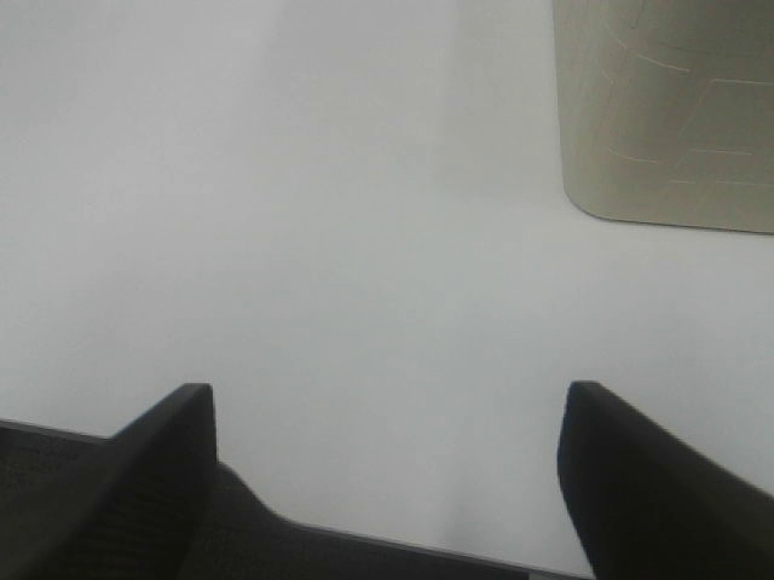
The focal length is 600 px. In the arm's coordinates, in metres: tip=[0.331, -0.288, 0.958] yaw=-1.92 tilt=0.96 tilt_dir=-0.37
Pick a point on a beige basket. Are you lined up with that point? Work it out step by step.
Beige basket: at (671, 109)
Spot straight below the gripper: (366, 577)
Offset right in the image ~ 0.150 m
Offset up in the image ~ 0.197 m
Image right, in the arm's axes = (cos(yaw), sin(yaw)) = (cos(-1.92), sin(-1.92)) = (-0.342, -0.940)
Image up, in the arm's axes = (-sin(yaw), cos(yaw)) = (0.940, -0.342)
Move = offset right * image right + offset up * image up = 0.150 * (-0.342, -0.940) + 0.197 * (0.940, -0.342) = (0.134, -0.208) m
Target = tip + move = (0.331, -0.288) + (0.134, -0.208) = (0.465, -0.496) m
Distance to move = sqrt(0.134**2 + (-0.208)**2) = 0.247 m
Lined up (within 0.02 m)? 0.247 >= 0.02, so no
